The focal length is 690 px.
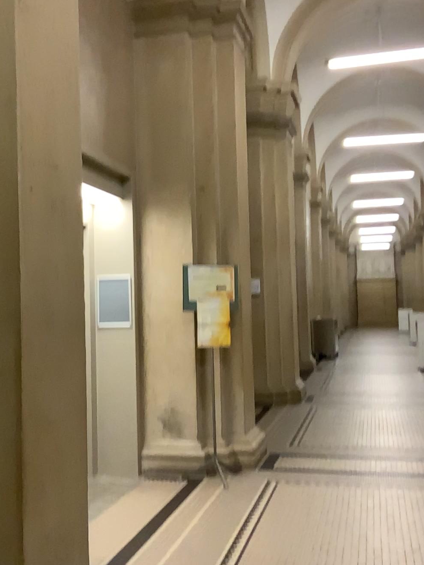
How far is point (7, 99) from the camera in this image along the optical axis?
235 centimetres

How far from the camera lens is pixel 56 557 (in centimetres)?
250

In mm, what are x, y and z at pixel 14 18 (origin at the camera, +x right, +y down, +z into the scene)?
(-689, -922, 2373)

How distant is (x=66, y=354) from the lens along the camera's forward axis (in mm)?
2610

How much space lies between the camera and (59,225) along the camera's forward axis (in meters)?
2.63

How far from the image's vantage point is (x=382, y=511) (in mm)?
4708

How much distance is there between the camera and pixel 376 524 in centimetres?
445

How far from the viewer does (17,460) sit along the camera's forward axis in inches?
91.2

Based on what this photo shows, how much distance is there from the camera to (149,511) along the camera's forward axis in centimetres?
482

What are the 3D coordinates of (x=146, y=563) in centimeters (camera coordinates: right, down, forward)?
(-37, 158, 388)

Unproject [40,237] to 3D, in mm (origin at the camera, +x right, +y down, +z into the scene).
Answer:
(-625, -163, 2493)

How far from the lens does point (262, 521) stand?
180 inches
